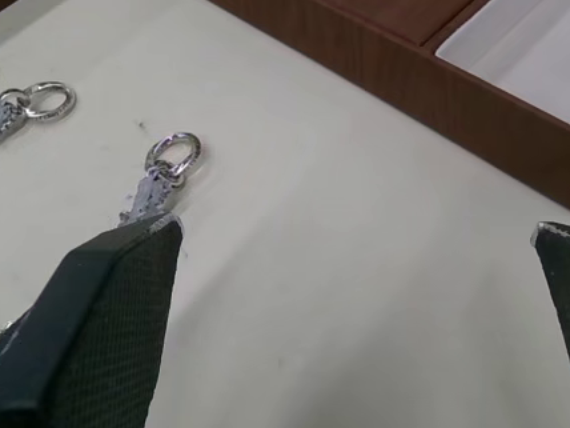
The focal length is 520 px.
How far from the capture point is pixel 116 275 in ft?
0.242

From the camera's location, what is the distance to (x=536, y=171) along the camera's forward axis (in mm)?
149

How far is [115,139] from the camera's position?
191mm

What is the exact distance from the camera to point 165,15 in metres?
0.228

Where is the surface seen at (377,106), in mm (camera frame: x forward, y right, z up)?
(184, 33, 39)

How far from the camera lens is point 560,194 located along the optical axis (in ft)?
0.485

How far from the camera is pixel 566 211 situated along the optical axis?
0.493 feet

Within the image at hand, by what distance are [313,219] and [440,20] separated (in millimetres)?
76

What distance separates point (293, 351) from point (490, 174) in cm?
8.3

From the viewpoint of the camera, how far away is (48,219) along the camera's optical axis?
0.576 feet

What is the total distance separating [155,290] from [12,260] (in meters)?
0.101

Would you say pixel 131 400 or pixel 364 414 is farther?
pixel 364 414

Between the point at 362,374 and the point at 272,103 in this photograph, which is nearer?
the point at 362,374

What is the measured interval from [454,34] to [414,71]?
1.7 centimetres

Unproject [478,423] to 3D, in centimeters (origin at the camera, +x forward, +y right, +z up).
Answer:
(12.1, 4.6, -4.9)

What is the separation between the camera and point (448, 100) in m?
0.157

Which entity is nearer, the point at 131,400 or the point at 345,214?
the point at 131,400

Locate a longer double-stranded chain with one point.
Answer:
[168,160]
